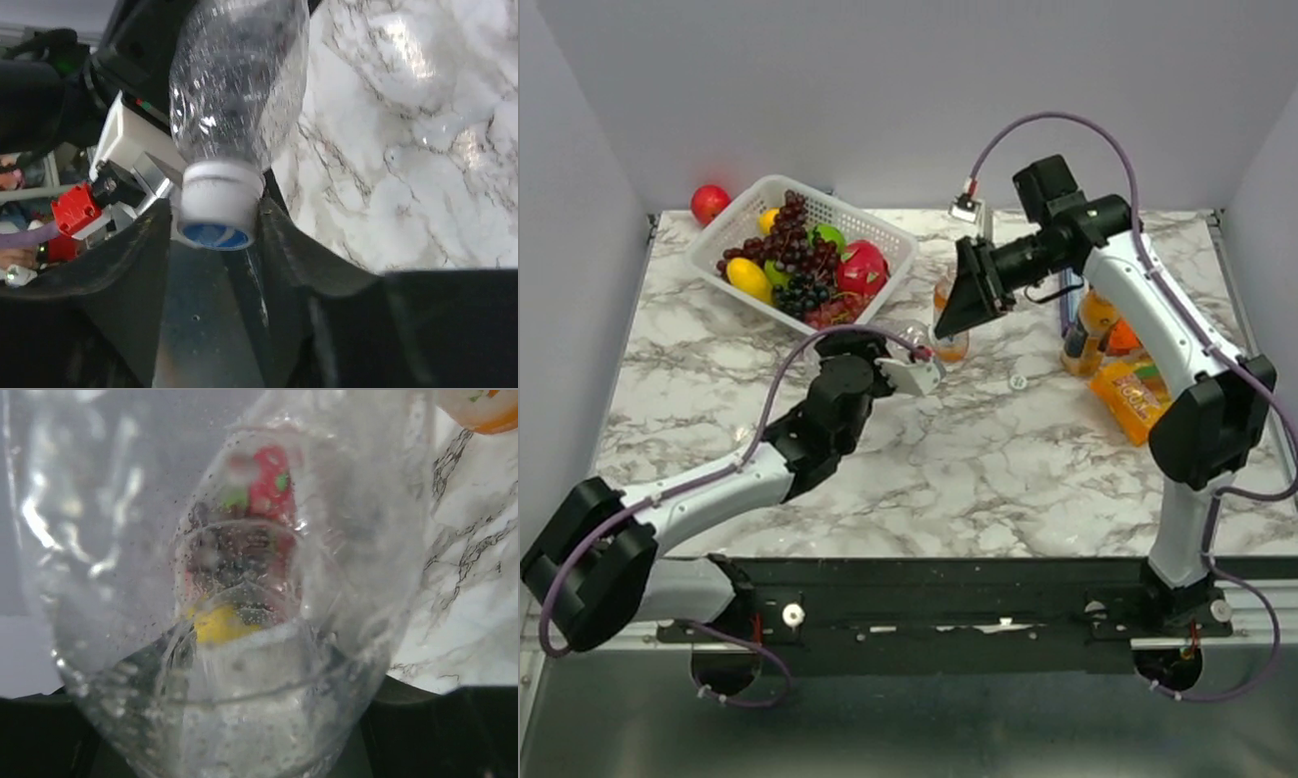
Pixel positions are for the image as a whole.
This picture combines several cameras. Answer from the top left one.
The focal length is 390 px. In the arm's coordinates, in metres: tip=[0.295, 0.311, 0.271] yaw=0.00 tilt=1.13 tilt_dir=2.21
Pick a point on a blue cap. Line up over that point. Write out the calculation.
Blue cap: at (216, 233)
Going straight down, the gripper lands at: (214, 205)
Error right in the image ≈ 0.010 m
Error up in the image ≈ -0.008 m
Image right, in the arm's axes = (cos(yaw), sin(yaw)) = (cos(0.00), sin(0.00)) = (1.000, 0.000)
Image up, in the arm's axes = (-sin(yaw), cos(yaw)) = (0.000, 1.000)
Move = error right × image right + error up × image up = 0.010 × (1.000, 0.000) + (-0.008) × (0.000, 1.000) = (0.010, -0.008) m
Target = tip + move = (0.295, 0.311) + (0.010, -0.008) = (0.305, 0.303) m
Length of the move = √(0.010² + (-0.008)²) = 0.013 m
Lined up before moving (within 0.02 m)? 0.013 < 0.02, so yes
